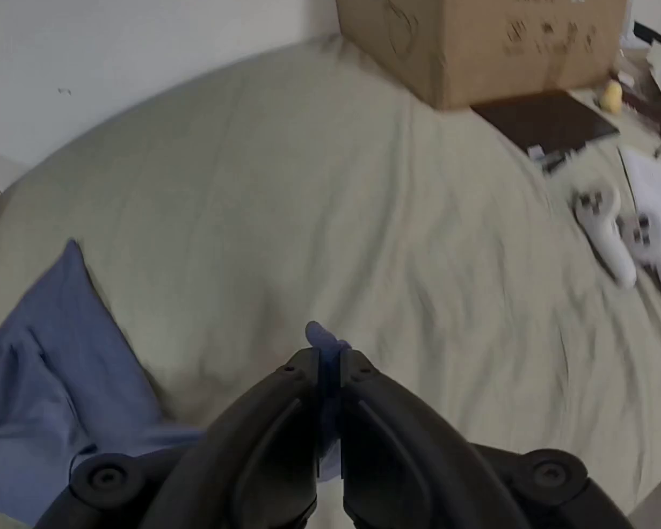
the spot at 173,62 z distance from camera (centimeters) = 70.9
the spot at 372,110 z distance from camera (centimeters) = 47.5
the spot at 409,60 z distance from camera (centimeters) = 46.8
the spot at 363,36 z distance from camera (centimeters) = 62.2
the spot at 300,157 z distance from camera (centimeters) = 43.1
